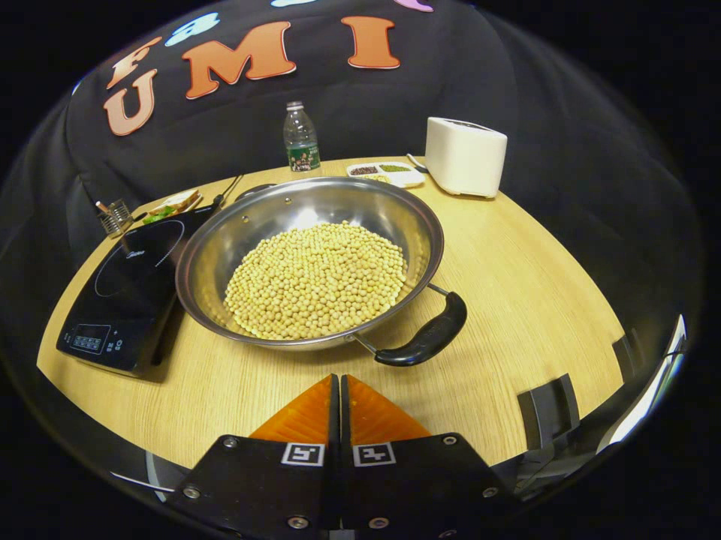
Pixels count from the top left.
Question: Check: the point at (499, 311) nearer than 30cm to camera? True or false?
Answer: true

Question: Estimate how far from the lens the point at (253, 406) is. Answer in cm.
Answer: Around 14.9cm.

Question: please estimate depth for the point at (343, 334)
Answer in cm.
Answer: I'd estimate 13.5cm.

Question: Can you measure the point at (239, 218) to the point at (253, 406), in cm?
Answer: Straight line: 23.8cm.

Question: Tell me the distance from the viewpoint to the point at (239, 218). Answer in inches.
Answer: The depth is 10.4in.

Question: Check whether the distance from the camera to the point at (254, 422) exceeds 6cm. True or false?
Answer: true

